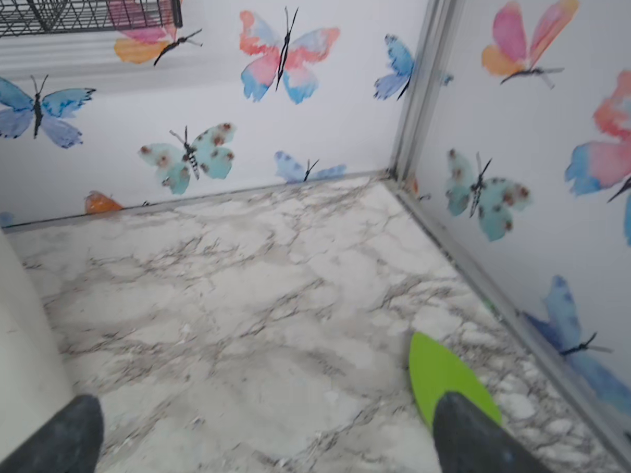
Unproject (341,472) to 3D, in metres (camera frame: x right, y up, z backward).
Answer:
(0.017, -0.181, -0.310)

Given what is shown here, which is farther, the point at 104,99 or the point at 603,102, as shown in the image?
the point at 104,99

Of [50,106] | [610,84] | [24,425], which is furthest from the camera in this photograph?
[50,106]

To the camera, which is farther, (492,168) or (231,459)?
(492,168)

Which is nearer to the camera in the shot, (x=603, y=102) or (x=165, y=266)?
(x=603, y=102)

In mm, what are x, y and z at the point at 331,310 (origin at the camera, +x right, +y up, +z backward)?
(15, -79, -421)

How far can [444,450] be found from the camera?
10.1 cm

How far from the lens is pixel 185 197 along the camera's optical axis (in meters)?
0.558

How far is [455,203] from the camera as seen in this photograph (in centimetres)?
58.1

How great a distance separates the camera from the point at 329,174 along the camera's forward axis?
63.6 cm

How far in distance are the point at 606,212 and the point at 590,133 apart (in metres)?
0.075

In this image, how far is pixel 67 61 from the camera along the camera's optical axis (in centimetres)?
38.5

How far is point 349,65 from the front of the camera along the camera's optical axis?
52.7cm

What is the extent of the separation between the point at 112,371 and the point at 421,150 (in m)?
0.553

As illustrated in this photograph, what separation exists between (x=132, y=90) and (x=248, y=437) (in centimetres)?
41.6

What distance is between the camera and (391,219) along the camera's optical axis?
0.549 m

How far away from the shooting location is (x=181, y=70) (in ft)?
1.450

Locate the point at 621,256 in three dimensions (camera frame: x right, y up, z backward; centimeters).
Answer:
(28.7, -1.5, -39.1)

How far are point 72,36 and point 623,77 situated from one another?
577 millimetres

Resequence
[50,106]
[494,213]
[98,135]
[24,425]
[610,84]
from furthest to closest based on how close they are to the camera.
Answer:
1. [494,213]
2. [98,135]
3. [50,106]
4. [610,84]
5. [24,425]

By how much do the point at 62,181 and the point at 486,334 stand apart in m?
0.591

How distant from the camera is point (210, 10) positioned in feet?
1.354

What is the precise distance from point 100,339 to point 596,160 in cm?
53.7
